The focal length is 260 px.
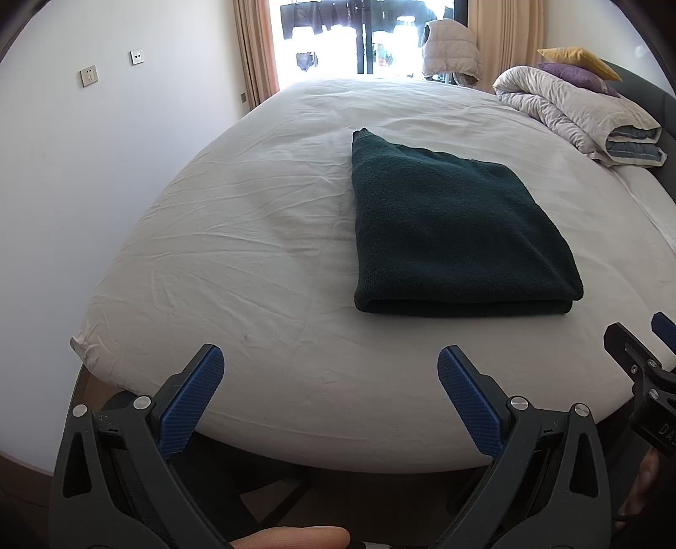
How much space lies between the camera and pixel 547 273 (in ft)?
0.63

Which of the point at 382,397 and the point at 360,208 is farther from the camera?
the point at 360,208

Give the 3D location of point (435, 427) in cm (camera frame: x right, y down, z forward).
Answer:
(7.9, 11.8, 16.2)

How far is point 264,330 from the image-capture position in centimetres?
22.5

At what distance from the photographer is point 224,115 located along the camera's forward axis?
1.67m

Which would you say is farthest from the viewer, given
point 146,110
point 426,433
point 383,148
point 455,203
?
point 146,110

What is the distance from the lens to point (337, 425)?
6.73 inches

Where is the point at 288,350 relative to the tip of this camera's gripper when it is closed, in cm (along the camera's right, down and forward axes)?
(-3.6, 3.1, 8.2)

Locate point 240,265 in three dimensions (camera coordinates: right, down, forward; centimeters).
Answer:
(-10.1, -0.7, 27.6)

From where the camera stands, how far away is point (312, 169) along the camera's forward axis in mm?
397

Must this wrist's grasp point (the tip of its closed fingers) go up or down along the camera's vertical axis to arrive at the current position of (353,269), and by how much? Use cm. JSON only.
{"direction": "up", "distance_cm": 3.8}

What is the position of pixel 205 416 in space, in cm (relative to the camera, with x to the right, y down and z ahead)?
(-10.7, 12.2, 17.9)

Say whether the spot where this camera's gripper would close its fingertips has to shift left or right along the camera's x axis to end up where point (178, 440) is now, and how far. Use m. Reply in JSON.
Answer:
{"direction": "left", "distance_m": 0.052}

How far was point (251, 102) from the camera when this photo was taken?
6.544ft

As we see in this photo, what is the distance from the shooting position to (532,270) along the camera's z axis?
0.20m

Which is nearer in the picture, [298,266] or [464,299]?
[464,299]

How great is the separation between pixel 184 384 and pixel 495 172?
40.2 centimetres

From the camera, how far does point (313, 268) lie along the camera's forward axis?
10.48 inches

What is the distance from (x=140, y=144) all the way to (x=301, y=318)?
1328mm

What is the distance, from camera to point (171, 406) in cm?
6.4

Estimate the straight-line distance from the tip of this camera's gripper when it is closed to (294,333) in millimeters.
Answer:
99

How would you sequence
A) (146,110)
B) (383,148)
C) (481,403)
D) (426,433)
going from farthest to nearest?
(146,110), (383,148), (426,433), (481,403)

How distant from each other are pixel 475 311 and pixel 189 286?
0.30 meters

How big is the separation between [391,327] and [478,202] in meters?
0.17

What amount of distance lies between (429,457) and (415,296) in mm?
132

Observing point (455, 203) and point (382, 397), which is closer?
point (382, 397)

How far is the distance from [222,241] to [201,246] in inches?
1.19
